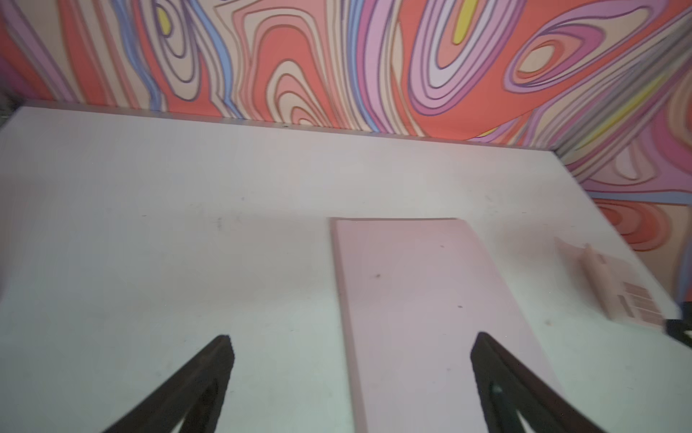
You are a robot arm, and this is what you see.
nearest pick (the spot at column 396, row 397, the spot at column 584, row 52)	the spot at column 396, row 397
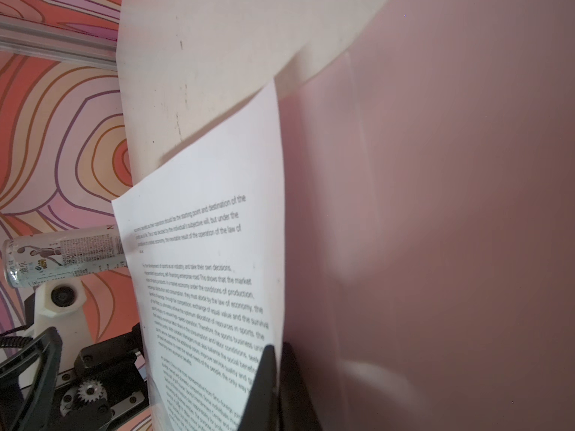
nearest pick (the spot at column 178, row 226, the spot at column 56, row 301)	the spot at column 178, row 226
